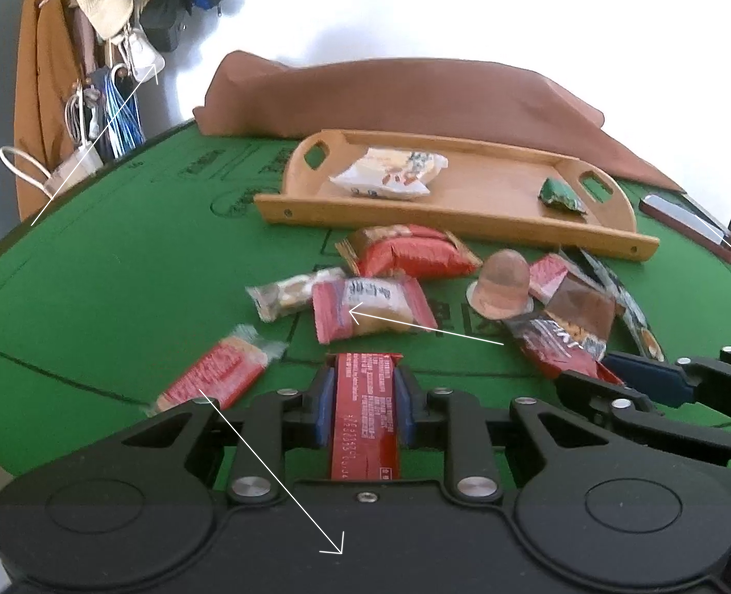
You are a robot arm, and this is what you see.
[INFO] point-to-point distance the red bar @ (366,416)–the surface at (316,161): 0.38 metres
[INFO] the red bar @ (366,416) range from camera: 0.13 metres
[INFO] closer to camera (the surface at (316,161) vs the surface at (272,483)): the surface at (272,483)
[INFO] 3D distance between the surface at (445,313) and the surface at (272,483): 0.20 metres
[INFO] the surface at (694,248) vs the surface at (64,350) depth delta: 0.14 metres
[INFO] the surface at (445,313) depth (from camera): 0.25 metres
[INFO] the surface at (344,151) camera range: 0.49 metres
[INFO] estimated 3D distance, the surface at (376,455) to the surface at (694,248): 0.47 metres
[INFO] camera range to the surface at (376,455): 0.12 metres
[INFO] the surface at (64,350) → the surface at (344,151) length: 0.41 metres
